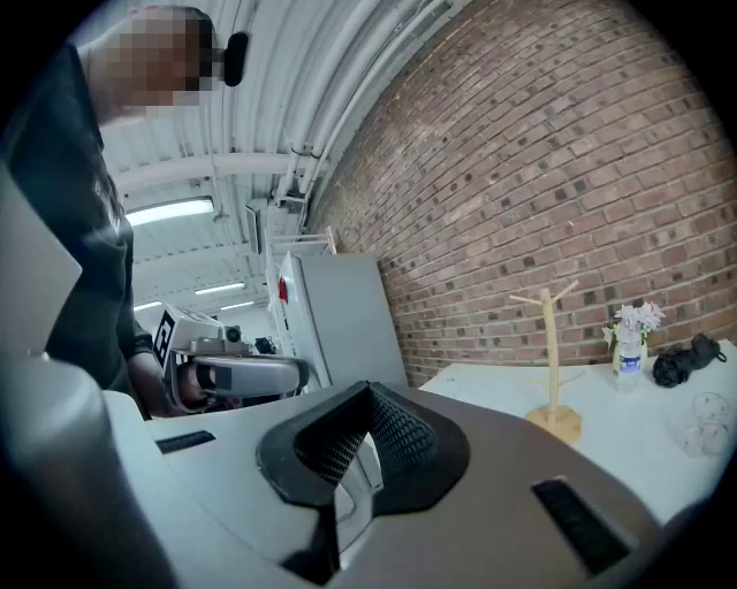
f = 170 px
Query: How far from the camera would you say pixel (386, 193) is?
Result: Roughly 1.028 m
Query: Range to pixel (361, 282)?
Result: Roughly 1.039 m
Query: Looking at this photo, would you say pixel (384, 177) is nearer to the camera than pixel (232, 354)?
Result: Nope
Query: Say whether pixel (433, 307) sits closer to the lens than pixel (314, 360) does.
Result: Nope
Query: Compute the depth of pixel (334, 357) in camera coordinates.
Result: Roughly 0.844 m
